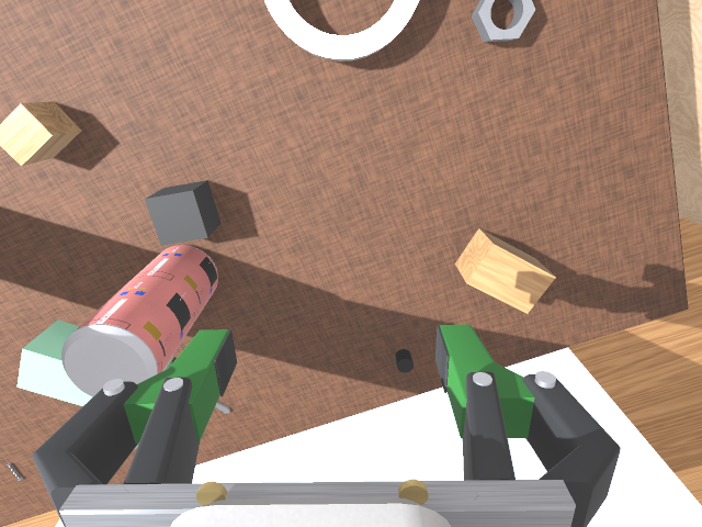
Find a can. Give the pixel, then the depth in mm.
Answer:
[142, 322], 246 mm

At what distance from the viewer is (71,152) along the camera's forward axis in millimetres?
323

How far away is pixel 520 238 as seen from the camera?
0.353 meters

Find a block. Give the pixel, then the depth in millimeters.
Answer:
(183, 212), 305 millimeters

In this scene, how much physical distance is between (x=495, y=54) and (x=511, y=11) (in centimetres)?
2.7

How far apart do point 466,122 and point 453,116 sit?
1.1 centimetres

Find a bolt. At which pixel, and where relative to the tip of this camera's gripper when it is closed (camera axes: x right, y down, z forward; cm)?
(15,472), offset (-34.4, 19.2, 31.0)

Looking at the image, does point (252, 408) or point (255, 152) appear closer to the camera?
point (255, 152)

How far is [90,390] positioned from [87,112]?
200 millimetres

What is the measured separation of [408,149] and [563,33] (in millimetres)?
130

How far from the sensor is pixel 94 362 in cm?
23.7

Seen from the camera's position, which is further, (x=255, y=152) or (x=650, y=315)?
(x=650, y=315)

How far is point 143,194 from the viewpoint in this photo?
0.336m

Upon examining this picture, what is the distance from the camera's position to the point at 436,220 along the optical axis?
34.6 centimetres

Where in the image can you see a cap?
[404, 360]

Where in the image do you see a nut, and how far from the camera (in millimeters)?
(514, 27), 279 millimeters

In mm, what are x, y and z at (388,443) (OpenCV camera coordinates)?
(70, 333, 791)

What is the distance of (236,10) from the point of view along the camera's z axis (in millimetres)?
288

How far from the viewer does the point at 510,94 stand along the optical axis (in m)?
0.310

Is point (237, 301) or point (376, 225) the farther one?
point (237, 301)

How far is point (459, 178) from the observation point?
33.3 centimetres

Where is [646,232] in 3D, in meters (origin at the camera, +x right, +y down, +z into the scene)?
(0.244, -0.026, 0.352)
